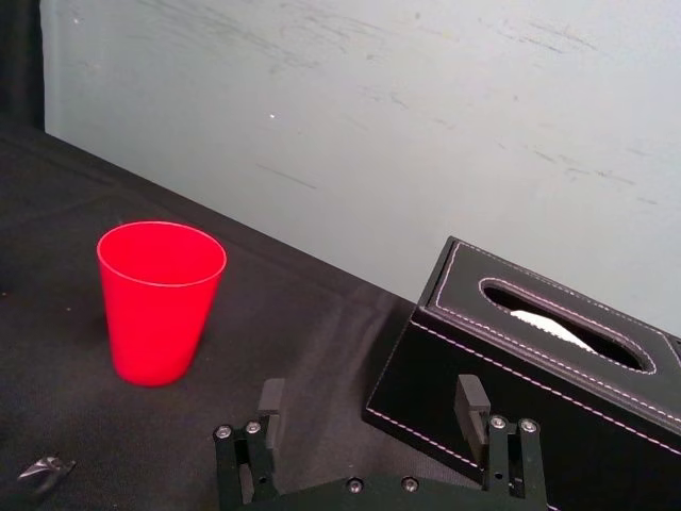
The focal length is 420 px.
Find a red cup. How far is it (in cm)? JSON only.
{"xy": [161, 301], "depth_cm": 20.3}
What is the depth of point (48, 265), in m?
0.305
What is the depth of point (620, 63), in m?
0.531
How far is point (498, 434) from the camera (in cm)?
14.7
